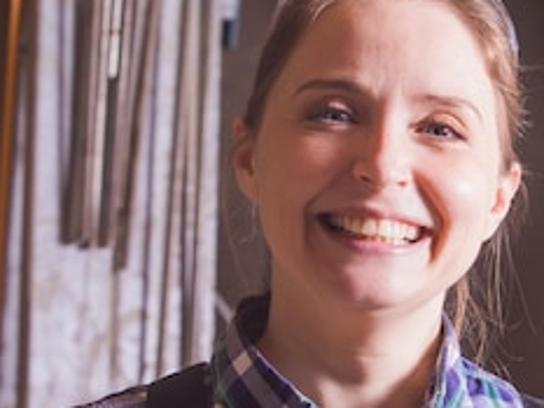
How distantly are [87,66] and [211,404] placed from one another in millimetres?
1797

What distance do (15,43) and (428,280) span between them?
2.01 m

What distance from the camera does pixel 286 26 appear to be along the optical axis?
1250 millimetres

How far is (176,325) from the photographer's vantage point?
290 centimetres

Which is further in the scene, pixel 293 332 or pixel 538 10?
pixel 538 10

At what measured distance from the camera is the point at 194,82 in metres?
2.96

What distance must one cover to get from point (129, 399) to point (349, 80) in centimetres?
29

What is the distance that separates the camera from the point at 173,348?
9.52 feet

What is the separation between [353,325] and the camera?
3.79ft

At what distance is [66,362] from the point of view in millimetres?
2867

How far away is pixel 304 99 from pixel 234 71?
11.0 ft

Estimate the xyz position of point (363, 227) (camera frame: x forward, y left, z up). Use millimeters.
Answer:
(1115, -64, -16)

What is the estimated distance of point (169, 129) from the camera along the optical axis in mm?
2933

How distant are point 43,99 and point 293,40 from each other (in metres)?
1.75

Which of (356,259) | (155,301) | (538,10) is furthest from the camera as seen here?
(538,10)

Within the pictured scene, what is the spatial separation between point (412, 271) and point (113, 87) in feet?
6.14

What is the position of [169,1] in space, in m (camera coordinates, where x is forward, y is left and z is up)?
(2.98, 0.19, 0.38)

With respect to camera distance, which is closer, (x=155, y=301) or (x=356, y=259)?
(x=356, y=259)

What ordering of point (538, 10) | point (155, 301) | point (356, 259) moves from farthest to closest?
1. point (538, 10)
2. point (155, 301)
3. point (356, 259)

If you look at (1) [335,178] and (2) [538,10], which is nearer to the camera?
(1) [335,178]

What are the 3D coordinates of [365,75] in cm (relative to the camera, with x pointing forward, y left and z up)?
(115, -7, 9)

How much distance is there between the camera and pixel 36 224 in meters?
2.90

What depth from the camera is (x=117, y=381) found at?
2.88m
